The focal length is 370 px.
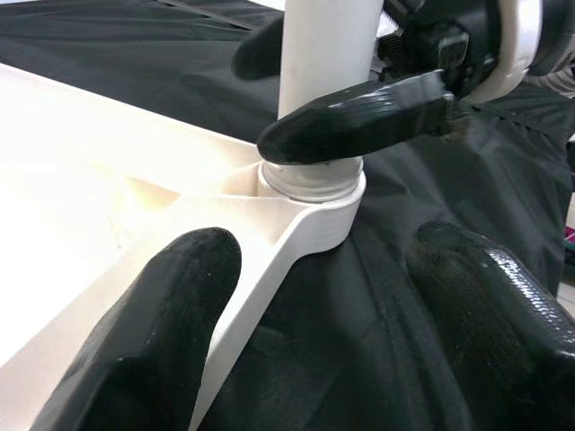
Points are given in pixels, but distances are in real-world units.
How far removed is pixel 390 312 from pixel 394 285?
0.059 feet

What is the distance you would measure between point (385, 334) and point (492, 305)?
0.105m

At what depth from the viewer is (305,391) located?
0.463 ft

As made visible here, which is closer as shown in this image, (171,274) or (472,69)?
(171,274)

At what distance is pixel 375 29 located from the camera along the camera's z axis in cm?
13.6

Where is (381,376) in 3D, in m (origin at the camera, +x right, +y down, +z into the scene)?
(0.036, 0.066, 0.148)

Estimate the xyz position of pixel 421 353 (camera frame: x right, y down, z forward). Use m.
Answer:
(0.056, 0.060, 0.158)

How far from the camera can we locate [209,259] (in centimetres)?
8.2

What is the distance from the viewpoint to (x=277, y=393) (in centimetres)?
14.0

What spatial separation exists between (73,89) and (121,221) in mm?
99

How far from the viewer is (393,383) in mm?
147

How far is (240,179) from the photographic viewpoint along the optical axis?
18.5 centimetres

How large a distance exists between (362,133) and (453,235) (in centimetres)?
6.0

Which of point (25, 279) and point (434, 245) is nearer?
point (434, 245)

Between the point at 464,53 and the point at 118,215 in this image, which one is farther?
the point at 118,215

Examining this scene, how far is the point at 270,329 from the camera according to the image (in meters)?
0.160

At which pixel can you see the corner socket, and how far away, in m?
(315, 192), 0.170 m

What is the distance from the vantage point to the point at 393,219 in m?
0.226
